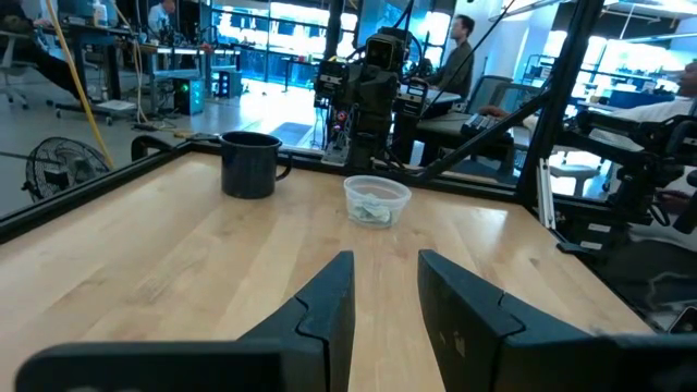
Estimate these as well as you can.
1. Please identify which of point (161, 87) and point (256, 246) is nearest the camera.
Point (256, 246).
2. Give me the depth of point (536, 172). (Unit: millimetres)
~726 millimeters.
3. Could you work out the distance between point (161, 87) and point (536, 172), in millimetres?
~4887 millimeters.
4. Can you tell me whether point (644, 333) or point (308, 152) is closer to the camera?
Point (644, 333).
